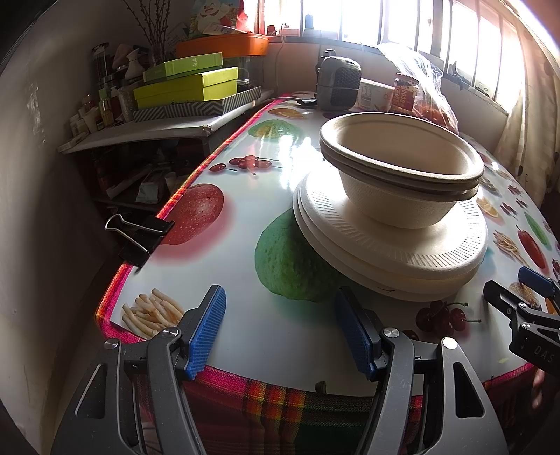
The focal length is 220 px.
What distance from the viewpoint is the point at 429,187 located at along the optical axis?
0.091m

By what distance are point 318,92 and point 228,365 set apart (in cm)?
49.6

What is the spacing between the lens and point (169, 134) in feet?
1.209

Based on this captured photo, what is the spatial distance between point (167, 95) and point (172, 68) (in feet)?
0.308

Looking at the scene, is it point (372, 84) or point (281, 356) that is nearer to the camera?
point (281, 356)

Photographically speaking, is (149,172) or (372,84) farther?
(149,172)

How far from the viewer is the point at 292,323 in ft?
0.379

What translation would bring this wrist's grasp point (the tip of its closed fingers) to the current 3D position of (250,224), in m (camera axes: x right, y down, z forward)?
(-0.022, -0.043, 0.038)

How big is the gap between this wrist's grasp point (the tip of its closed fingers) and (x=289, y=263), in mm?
22

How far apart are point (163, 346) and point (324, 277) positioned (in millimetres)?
104

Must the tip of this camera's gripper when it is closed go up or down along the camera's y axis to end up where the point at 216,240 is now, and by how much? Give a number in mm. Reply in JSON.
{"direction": "up", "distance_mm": 31}

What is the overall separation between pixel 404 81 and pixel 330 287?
53.9 centimetres

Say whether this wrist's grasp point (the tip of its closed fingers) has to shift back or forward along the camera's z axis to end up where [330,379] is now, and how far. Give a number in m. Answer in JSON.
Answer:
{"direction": "back", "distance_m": 0.038}

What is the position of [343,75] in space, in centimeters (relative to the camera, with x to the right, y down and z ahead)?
(13.7, -34.0, 35.1)

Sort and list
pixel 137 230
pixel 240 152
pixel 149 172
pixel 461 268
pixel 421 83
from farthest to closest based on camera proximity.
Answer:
pixel 149 172 > pixel 421 83 > pixel 240 152 > pixel 137 230 > pixel 461 268

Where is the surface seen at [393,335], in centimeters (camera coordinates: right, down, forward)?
(4.5, 4.0, 7.0)

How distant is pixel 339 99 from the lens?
400mm

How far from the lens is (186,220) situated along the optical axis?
173 mm

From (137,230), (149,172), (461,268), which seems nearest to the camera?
(461,268)

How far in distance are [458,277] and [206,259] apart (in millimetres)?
171

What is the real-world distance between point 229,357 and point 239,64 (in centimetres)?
70.5

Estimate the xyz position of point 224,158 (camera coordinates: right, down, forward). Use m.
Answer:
(-0.066, -0.093, 0.244)

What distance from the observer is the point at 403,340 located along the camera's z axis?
66 millimetres

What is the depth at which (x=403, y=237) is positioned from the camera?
0.134m

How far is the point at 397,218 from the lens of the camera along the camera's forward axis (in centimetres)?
13.0

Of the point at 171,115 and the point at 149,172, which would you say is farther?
the point at 149,172

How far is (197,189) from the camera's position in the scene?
0.661ft
